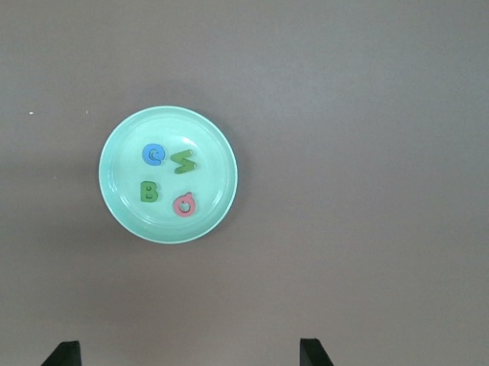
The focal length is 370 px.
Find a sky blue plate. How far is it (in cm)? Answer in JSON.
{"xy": [169, 173], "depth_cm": 54.8}
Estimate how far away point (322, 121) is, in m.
0.531
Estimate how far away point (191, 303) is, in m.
0.600
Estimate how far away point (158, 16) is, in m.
0.502
